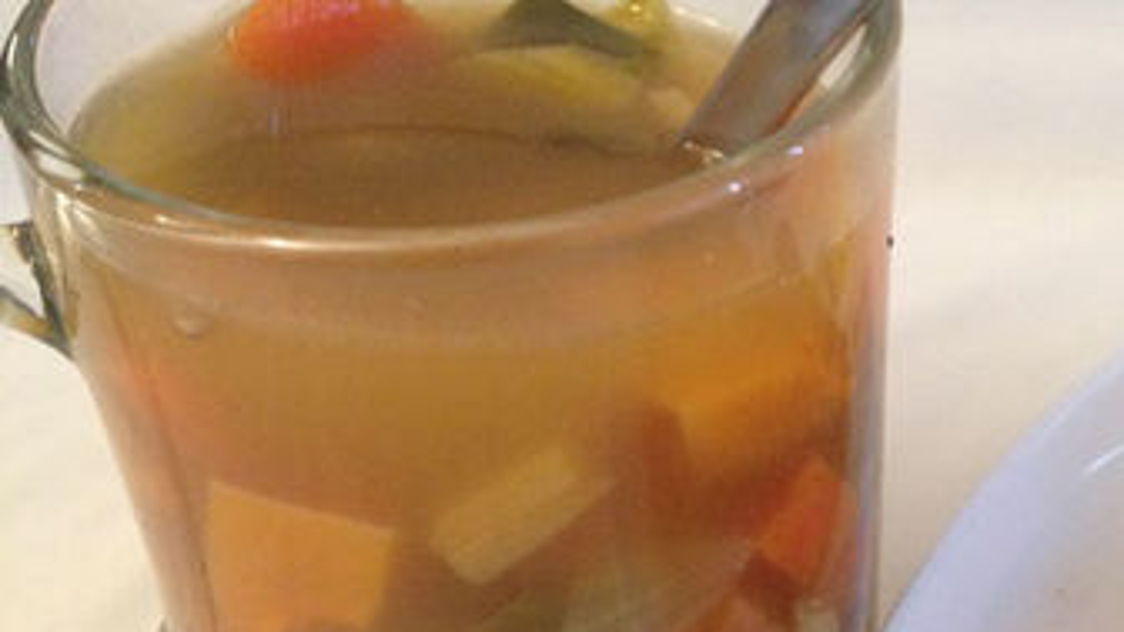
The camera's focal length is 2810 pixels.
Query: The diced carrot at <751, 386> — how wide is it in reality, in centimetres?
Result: 1.5 cm
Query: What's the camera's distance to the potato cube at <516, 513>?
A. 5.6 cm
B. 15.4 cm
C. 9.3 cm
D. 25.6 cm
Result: D. 25.6 cm
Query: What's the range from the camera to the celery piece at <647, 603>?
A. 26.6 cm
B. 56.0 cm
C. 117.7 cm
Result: A. 26.6 cm
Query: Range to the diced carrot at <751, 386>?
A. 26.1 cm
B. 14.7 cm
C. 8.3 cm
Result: A. 26.1 cm
